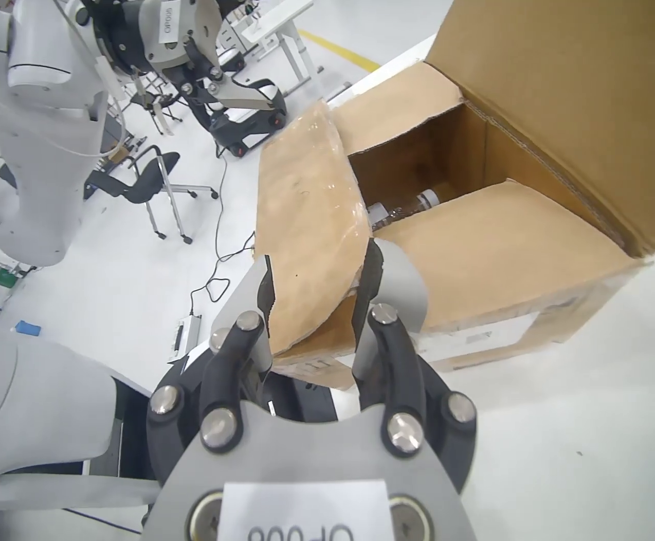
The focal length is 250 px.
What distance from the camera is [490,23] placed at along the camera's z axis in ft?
0.642

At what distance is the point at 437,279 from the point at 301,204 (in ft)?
0.451

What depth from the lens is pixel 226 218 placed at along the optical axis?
5.755ft

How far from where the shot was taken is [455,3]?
0.740 ft

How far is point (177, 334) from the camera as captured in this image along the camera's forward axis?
1.254 meters

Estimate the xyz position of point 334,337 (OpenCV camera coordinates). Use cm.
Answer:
(0.3, 4.5, 16.4)

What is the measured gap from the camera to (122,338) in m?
1.571

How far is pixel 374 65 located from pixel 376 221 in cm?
230.0

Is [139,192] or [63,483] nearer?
[63,483]

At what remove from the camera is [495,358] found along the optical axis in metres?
0.239

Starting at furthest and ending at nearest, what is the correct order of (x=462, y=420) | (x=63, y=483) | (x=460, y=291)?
(x=63, y=483) > (x=460, y=291) > (x=462, y=420)

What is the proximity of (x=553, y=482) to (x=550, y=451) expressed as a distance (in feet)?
0.076

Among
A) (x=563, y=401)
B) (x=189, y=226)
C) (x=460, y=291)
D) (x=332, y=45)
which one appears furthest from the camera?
(x=332, y=45)

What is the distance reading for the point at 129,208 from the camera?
258.1 centimetres

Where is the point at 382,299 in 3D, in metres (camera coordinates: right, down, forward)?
(0.020, 0.012, 0.096)

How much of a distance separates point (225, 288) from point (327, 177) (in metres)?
1.344

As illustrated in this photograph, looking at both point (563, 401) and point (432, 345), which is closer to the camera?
point (432, 345)

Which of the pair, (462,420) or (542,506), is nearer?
(462,420)

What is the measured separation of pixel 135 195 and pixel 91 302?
115.2 cm

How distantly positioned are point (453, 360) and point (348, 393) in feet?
0.438

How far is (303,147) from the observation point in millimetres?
275

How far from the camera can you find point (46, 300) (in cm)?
233.3

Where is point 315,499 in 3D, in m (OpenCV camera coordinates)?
(-0.003, 0.047, 0.050)
